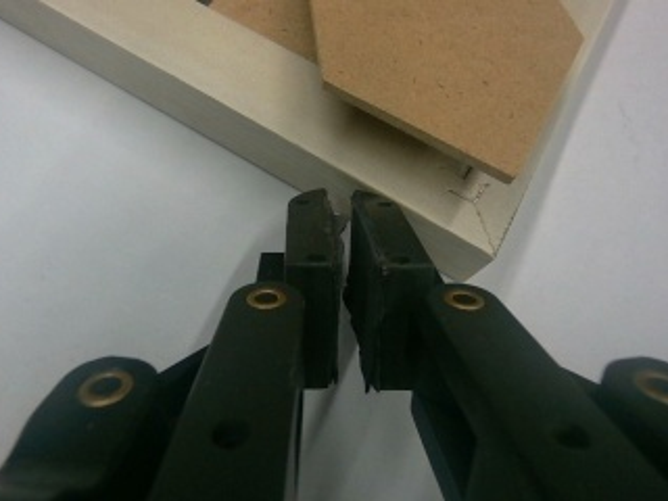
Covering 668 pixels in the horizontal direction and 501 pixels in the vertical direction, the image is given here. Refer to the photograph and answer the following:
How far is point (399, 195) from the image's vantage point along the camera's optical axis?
0.355ft

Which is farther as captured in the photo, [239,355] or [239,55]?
[239,55]

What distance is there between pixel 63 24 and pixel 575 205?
173 millimetres

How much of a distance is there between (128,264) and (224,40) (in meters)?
0.069

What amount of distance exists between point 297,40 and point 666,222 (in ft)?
0.446

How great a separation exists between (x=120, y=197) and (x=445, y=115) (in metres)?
0.096

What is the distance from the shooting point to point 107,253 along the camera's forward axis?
12.6 centimetres

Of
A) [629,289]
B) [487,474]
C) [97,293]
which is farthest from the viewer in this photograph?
[629,289]

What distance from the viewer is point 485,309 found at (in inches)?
2.98

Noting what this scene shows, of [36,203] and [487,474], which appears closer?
[487,474]

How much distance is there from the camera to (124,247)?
5.01 inches

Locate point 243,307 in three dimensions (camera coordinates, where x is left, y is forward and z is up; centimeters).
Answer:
(1.5, 7.4, -0.9)

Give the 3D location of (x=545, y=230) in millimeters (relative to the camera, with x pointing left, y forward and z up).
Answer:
(-68, 149, 6)

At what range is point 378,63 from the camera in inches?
3.98

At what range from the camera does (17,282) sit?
0.119 metres

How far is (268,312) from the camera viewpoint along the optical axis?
0.240ft

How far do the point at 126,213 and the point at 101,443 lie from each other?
94 millimetres

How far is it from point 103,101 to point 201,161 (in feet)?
0.130

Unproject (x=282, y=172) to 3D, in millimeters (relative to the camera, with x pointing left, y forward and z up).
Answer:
(15, 132, 23)

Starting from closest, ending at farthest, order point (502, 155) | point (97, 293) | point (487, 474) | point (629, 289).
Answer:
point (487, 474) < point (502, 155) < point (97, 293) < point (629, 289)

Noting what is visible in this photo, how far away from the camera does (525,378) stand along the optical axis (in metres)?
0.061

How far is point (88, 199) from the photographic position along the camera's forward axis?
131 mm

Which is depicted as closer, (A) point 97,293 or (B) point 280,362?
(B) point 280,362
